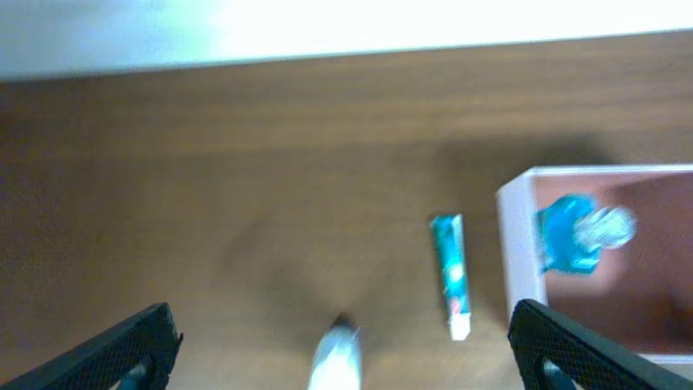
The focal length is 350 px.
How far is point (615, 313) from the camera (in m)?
0.43
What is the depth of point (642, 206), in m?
0.45
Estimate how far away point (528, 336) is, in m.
0.09
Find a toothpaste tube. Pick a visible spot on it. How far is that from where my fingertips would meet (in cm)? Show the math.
Where the fingertips would meet: at (344, 320), depth ≈ 9.5 cm
Toothpaste tube: at (446, 223), depth ≈ 45.8 cm
Ahead = object depth - fingertip depth = 45.8 - 9.5 = 36.3 cm
Right of the fingertips ≈ 13.0 cm
Down from the fingertips ≈ 0.2 cm
Total distance = √(ahead² + right² + down²) = √(36.3² + 13.0² + 0.2²) = 38.6 cm
